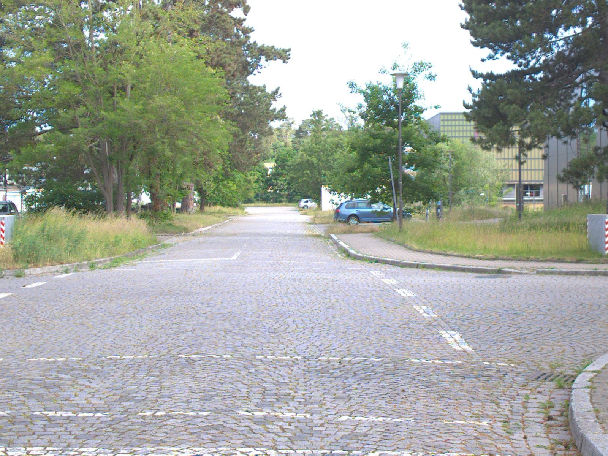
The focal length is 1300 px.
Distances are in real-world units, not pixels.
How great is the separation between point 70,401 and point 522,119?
110 feet

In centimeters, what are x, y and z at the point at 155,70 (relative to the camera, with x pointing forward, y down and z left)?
(5491, -662, 624)

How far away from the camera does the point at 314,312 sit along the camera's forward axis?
654 inches

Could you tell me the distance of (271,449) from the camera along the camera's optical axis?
8085 mm

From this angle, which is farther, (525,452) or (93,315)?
(93,315)

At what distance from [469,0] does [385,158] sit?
29.4ft

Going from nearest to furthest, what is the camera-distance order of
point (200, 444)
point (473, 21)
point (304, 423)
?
1. point (200, 444)
2. point (304, 423)
3. point (473, 21)

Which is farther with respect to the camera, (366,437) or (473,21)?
(473,21)

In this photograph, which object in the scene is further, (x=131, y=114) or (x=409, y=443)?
(x=131, y=114)

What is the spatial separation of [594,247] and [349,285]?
936 centimetres

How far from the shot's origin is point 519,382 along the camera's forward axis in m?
11.2

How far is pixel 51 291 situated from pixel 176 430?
12936mm

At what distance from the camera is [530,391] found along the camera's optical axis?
35.1 feet

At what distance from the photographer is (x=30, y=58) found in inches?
2186

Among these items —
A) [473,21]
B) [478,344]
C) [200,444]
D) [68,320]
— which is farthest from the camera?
[473,21]

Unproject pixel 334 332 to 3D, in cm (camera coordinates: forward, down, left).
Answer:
(1418, 113, -33)

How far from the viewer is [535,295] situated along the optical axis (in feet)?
64.4

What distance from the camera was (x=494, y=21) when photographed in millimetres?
44433

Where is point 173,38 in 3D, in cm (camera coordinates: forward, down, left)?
(5840, -846, 585)

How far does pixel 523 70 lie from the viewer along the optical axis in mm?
45675

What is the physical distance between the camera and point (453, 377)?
11.3 m

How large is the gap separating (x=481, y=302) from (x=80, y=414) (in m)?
10.0

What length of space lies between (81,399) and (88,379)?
1.18 metres
